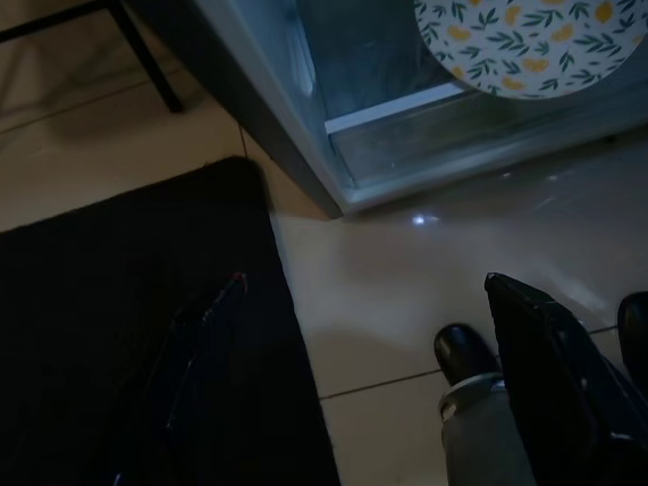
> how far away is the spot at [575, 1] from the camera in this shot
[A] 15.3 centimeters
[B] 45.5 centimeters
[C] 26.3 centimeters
[C] 26.3 centimeters
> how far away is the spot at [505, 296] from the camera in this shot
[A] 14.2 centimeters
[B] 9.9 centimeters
[B] 9.9 centimeters
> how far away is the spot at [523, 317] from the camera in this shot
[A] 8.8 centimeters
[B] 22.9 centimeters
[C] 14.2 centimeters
[A] 8.8 centimeters
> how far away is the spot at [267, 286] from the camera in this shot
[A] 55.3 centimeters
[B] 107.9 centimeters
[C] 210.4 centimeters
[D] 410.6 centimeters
[A] 55.3 centimeters
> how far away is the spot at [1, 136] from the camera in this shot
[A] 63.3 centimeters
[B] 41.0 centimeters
[A] 63.3 centimeters
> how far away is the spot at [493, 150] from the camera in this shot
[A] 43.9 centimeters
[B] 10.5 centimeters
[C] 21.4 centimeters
[A] 43.9 centimeters
